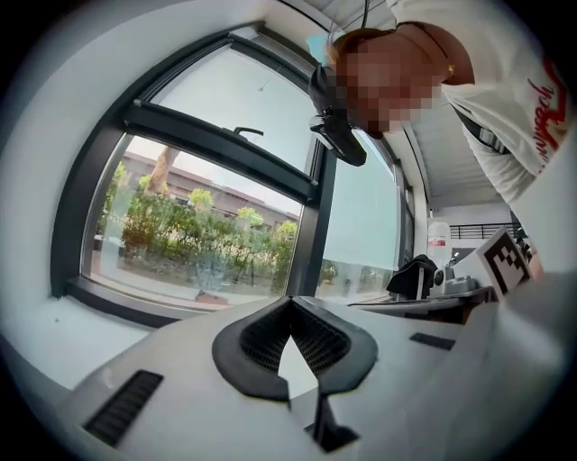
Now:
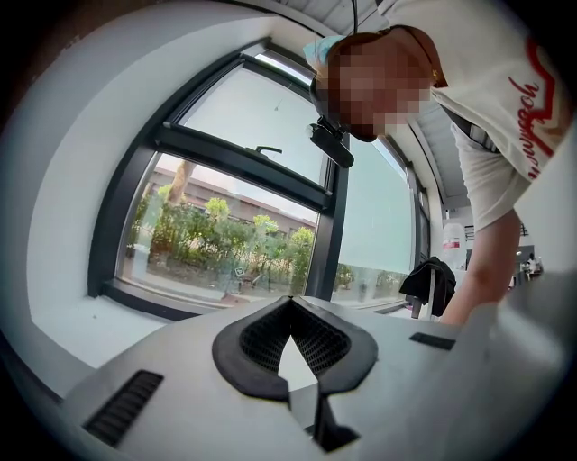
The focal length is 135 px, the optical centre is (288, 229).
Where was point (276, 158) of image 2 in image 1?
[257, 142]
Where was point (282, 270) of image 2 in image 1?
[265, 264]
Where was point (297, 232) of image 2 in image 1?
[282, 226]
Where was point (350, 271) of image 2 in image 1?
[334, 265]
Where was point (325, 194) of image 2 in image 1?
[310, 183]
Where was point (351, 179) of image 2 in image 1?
[339, 172]
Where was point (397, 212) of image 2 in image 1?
[383, 208]
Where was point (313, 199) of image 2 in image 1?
[298, 189]
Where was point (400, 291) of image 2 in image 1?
[387, 288]
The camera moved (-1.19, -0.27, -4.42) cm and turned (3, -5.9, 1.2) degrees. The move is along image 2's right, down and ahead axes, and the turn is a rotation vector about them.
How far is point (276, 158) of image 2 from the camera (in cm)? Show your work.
In image 1: (257, 142)
Lens distortion: too large to triangulate
Depth ≈ 60.4 cm
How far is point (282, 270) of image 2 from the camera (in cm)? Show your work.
In image 1: (265, 264)
Lens distortion: small
Without the rotation = (265, 264) rotated by (-3, 5.9, -1.2) degrees = (280, 272)
Parallax in x = 280 - 282 = -2 px, too small to triangulate
Depth ≈ 64.3 cm
